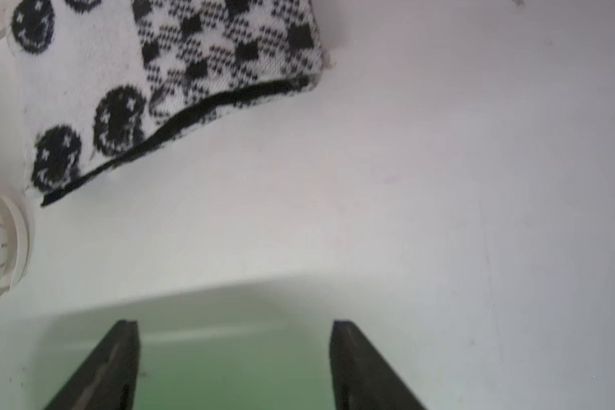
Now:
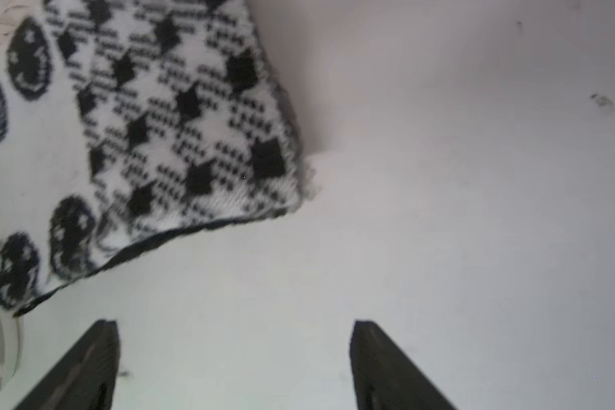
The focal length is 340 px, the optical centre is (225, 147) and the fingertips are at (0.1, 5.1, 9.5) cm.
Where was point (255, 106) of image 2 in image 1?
[293, 1]
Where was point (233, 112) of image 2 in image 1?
[275, 5]
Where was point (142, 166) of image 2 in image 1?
[196, 48]
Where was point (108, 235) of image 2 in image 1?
[164, 100]
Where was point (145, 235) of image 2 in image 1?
[199, 97]
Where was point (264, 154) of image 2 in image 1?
[298, 33]
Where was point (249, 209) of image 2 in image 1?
[285, 71]
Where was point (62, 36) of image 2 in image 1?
out of view
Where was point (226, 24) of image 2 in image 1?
out of view
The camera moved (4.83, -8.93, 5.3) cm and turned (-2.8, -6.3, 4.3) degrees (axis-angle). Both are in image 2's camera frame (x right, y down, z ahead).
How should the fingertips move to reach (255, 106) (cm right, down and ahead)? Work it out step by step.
Match in image 1: (293, 1)
Lens distortion: small, but non-square pixels can throw off triangulation
Depth by eye ≈ 16.8 cm
Right of the camera ≈ 1.5 cm
Down from the camera ≈ -1.8 cm
From the fingertips = (right, down, depth) - fingertips = (1.5, -1.8, 16.8) - (0.1, 5.1, 9.5) = (1.4, -6.9, 7.3) cm
Between the fingers? no
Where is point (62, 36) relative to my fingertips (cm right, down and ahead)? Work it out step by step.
Match in image 1: out of view, so can't triangulate
Depth by eye ≈ 23.8 cm
Right of the camera ≈ -11.4 cm
Down from the camera ≈ -7.2 cm
From the fingertips = (right, down, depth) - fingertips = (-11.4, -7.2, 23.8) - (0.1, 5.1, 9.5) = (-11.5, -12.3, 14.3) cm
Between the fingers? no
